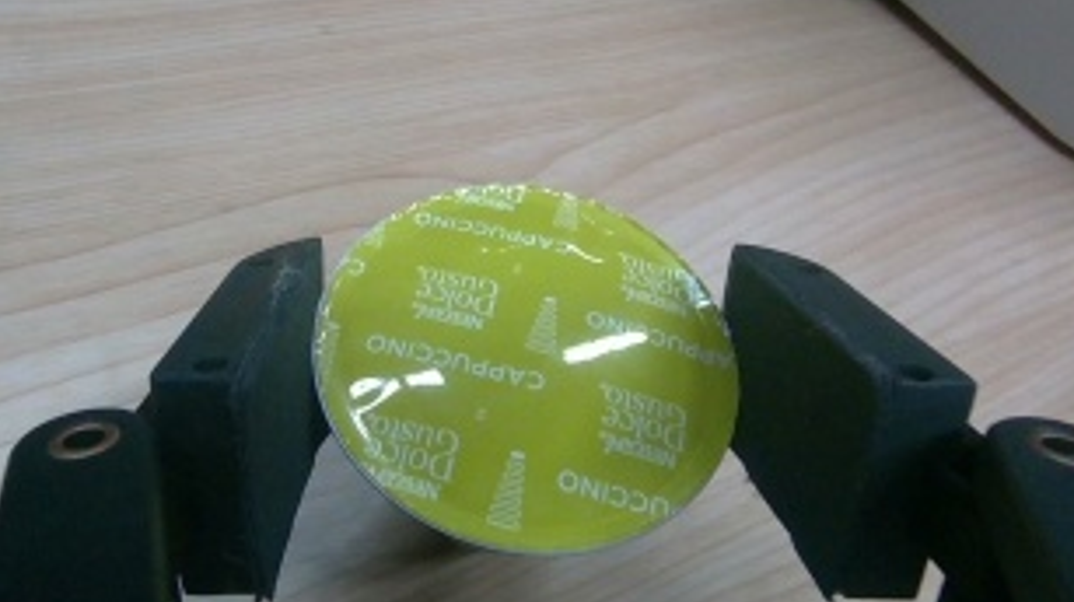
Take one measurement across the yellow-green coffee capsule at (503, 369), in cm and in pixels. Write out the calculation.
Physical size ~ 5.0 cm
Edge pixels: (316, 369), (732, 369)
Size in the image = 732 - 316 = 416 px
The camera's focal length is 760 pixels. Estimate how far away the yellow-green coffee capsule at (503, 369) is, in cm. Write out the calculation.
Depth = focal length * physical size / size in the image = 760 * 5.0 / 416 = 9.1 cm
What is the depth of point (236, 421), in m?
0.069
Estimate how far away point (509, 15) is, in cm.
22.6
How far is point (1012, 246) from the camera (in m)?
0.188
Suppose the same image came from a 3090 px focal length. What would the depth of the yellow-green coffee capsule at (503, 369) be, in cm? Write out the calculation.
Depth = focal length * physical size / size in the image = 3090 * 5.0 / 416 = 37.1 cm
